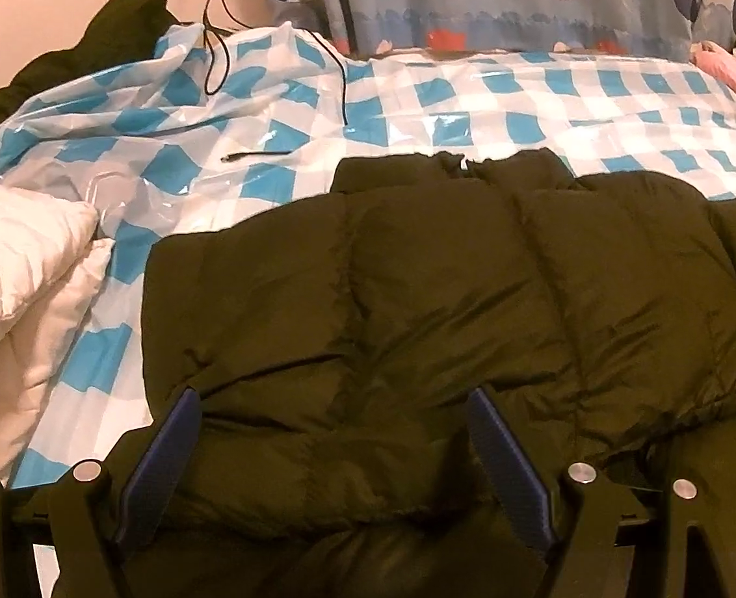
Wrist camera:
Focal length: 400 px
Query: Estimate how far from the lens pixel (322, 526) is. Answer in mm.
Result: 120 mm
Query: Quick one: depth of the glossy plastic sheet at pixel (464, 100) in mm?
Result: 508 mm
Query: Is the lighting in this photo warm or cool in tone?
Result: Warm in tone
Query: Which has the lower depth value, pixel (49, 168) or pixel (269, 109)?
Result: pixel (49, 168)
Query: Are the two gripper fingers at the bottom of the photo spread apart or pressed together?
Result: The gripper fingers are spread apart.
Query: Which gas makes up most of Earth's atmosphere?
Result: Nitrogen
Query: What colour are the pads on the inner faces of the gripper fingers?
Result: Dark blue
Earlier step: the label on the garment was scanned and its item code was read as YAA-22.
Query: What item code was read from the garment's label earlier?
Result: The item code was YAA-22.
